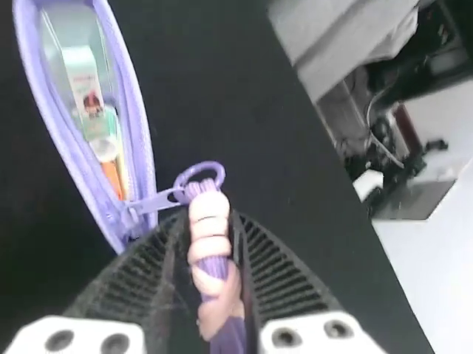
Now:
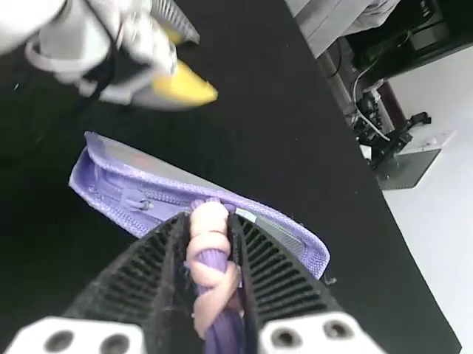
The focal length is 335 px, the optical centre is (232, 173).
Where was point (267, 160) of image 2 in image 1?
[257, 214]
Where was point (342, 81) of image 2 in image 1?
[355, 104]
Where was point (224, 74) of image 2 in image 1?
[213, 127]
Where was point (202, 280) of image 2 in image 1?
moved
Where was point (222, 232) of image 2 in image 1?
moved
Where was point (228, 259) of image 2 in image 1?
moved
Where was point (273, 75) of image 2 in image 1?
[265, 126]
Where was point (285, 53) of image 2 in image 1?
[280, 102]
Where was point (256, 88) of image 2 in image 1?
[247, 140]
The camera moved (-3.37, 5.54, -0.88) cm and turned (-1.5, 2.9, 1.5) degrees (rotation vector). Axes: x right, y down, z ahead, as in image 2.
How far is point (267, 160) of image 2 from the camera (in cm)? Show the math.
Match in image 1: (257, 214)
Lens distortion: small
With the camera's turn undone = (257, 214) rotated by (1.5, -2.9, -1.5) degrees = (241, 205)
Disparity in y = 205 - 160 = 45 px
Pixels from centre = 205 - 173 = 32 px
Depth = (focal length · move down - pixels from centre · move ahead) / disparity = (335 · 5.54 - 32 · (-0.88)) / 45 = (1855.9 - (-28.16)) / 45 = 1884.06 / 45 = 41.9 cm
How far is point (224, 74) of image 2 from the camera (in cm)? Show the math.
Match in image 1: (213, 127)
Lens distortion: small
With the camera's turn undone = (213, 127) rotated by (1.5, -2.9, -1.5) degrees = (194, 119)
Disparity in y = 119 - 74 = 45 px
Pixels from centre = 119 - 173 = -54 px
Depth = (focal length · move down - pixels from centre · move ahead) / disparity = (335 · 5.54 - (-54) · (-0.88)) / 45 = (1855.9 - 47.52) / 45 = 1808.38 / 45 = 40.2 cm
